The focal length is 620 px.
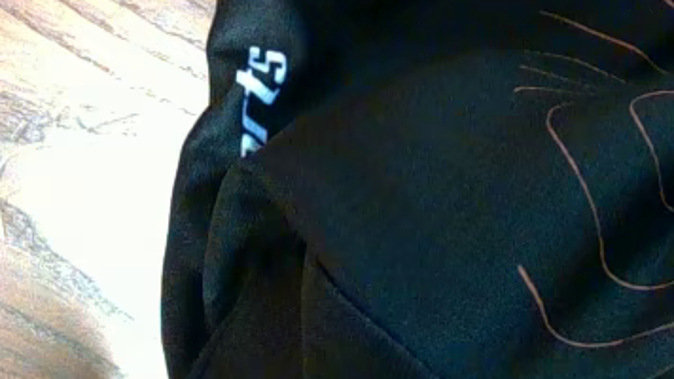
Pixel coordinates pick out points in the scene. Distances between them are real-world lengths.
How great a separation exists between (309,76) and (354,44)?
0.01 meters

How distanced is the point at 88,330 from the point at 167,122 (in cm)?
7.1

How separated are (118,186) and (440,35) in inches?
3.70

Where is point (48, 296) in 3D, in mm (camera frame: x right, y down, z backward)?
(-85, 32, -179)

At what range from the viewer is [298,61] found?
0.476 feet

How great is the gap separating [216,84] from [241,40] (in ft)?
0.05

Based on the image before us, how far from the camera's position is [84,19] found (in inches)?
6.05

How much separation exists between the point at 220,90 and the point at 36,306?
9.0cm

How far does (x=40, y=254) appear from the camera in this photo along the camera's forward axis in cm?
17.4

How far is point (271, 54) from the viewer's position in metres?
0.14

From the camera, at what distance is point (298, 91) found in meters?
0.15

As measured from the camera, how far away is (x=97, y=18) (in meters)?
0.15

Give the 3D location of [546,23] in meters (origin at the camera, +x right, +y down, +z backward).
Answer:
(0.050, -0.039, -0.149)

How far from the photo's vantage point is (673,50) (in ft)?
0.50

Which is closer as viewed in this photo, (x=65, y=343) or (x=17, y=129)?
(x=17, y=129)

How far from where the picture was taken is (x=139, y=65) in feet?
0.52

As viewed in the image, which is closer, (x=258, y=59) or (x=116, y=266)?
(x=258, y=59)

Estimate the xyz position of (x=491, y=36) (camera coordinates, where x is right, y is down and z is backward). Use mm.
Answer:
(37, -36, -149)

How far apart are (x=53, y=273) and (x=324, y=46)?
10.3 centimetres

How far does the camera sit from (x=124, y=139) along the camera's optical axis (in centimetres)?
16.4
